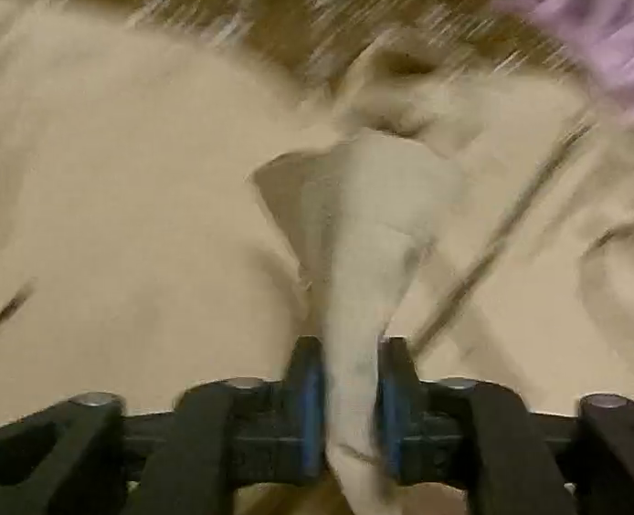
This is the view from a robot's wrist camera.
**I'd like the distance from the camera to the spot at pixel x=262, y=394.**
Looks like 10.1 cm.

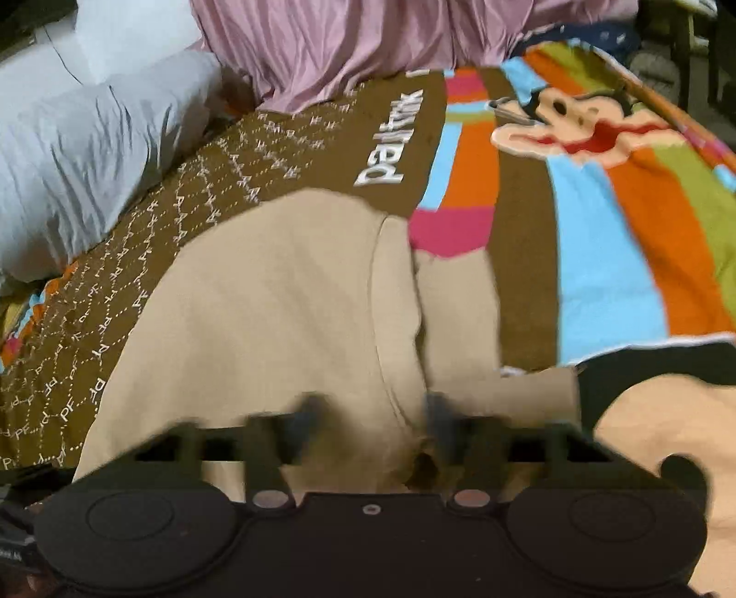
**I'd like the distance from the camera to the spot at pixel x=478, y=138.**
Looks like 45.9 cm.

